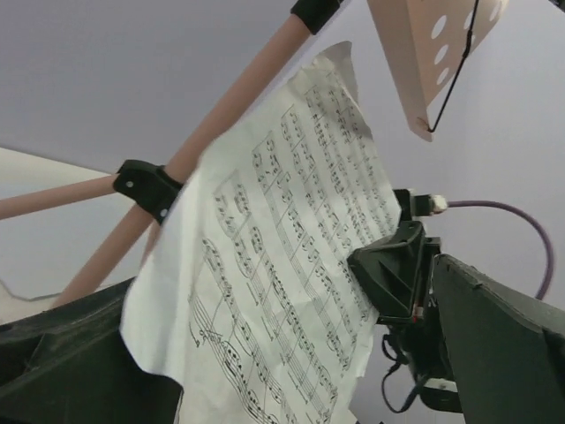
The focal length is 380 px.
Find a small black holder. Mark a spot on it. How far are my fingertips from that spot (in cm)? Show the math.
Where the fingertips would meet: pixel (317, 260), depth ≈ 14.9 cm
Small black holder: pixel (144, 183), depth ≈ 27.6 cm
Ahead = object depth - fingertip depth = 27.6 - 14.9 = 12.7 cm
Right of the fingertips ≈ -13.0 cm
Down from the fingertips ≈ -4.1 cm
Total distance = √(ahead² + right² + down²) = √(12.7² + (-13.0)² + (-4.1)²) = 18.6 cm
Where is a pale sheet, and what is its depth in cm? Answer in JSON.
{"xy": [251, 315], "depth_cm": 18.7}
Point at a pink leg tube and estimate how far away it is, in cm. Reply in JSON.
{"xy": [292, 34], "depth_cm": 26.4}
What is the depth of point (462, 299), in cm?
11.4
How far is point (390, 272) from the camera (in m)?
0.312
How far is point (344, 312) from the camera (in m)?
0.268
